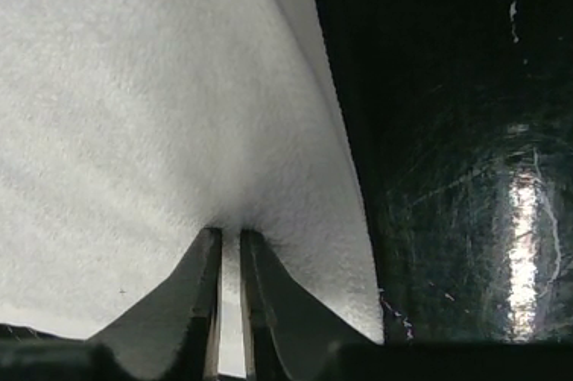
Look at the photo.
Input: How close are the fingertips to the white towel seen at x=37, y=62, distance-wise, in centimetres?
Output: 6.3
